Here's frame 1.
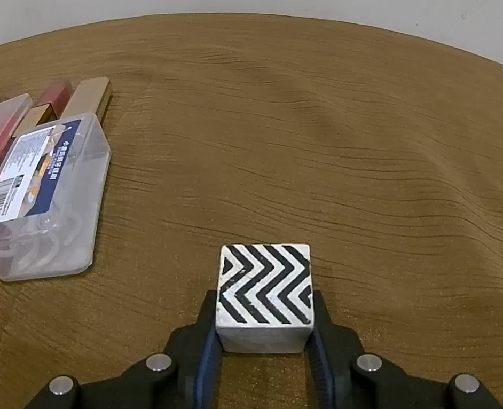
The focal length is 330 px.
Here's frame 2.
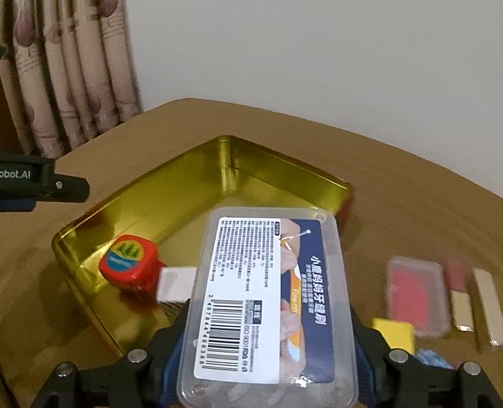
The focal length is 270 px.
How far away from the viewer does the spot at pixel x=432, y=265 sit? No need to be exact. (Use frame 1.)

5 inches

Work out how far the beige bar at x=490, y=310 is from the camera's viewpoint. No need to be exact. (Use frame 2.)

6 inches

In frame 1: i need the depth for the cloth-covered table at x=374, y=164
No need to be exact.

7 inches

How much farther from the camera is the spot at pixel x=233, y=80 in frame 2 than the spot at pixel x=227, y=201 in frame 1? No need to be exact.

16 inches

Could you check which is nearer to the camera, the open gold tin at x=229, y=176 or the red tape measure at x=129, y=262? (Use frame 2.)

the red tape measure

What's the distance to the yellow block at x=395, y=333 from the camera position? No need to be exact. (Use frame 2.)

6 inches

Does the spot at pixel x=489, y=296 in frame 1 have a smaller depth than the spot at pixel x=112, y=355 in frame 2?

yes

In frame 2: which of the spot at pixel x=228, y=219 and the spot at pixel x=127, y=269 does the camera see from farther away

the spot at pixel x=127, y=269

